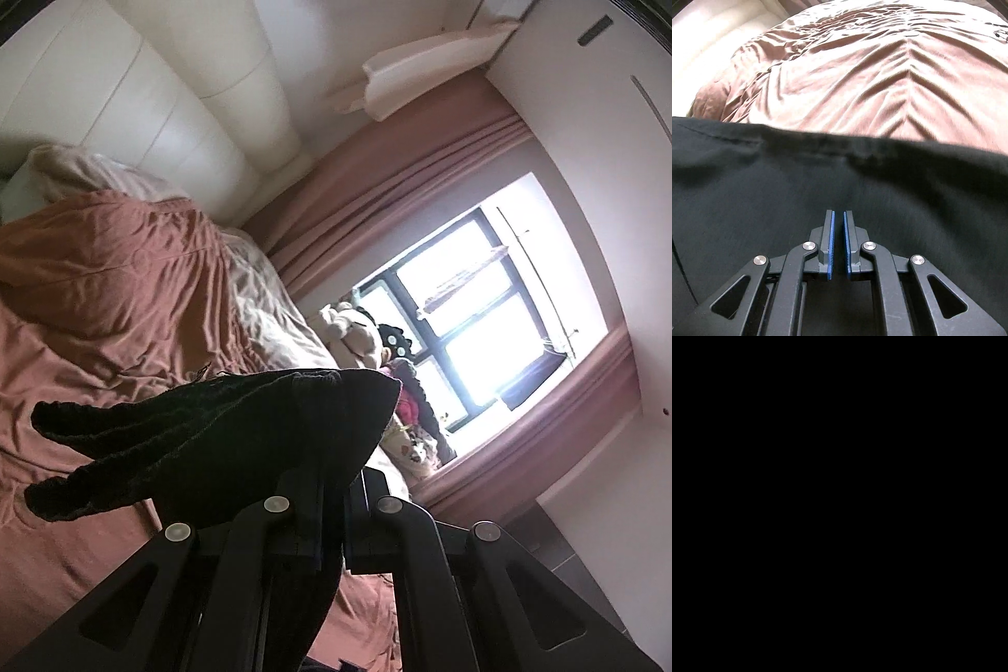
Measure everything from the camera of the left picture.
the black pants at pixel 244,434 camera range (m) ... 0.10
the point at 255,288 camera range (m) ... 1.06
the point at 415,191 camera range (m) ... 1.46
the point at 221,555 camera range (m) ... 0.06
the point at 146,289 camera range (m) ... 0.49
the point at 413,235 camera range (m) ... 1.56
